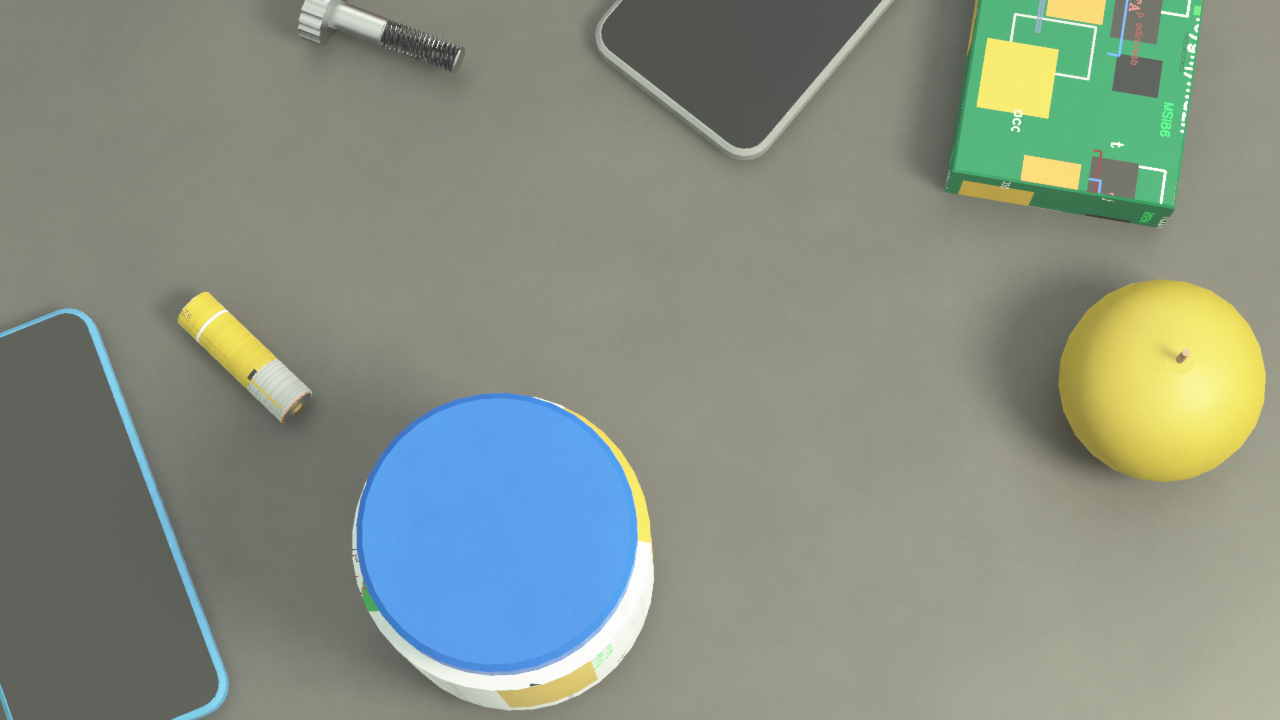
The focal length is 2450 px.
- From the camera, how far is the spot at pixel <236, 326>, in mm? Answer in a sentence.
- I'd estimate 810 millimetres.
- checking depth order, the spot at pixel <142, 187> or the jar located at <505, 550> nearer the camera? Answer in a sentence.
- The jar located at <505, 550> is in front.
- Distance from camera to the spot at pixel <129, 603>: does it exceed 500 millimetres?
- yes
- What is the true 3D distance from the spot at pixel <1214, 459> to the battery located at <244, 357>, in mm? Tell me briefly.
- ~314 millimetres
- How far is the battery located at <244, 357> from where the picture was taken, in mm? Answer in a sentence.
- The battery located at <244, 357> sits about 806 millimetres away.
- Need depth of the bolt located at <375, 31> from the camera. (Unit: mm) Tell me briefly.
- Roughly 828 millimetres from the viewpoint.
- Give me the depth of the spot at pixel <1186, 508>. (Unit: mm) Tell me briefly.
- Maybe 803 millimetres.
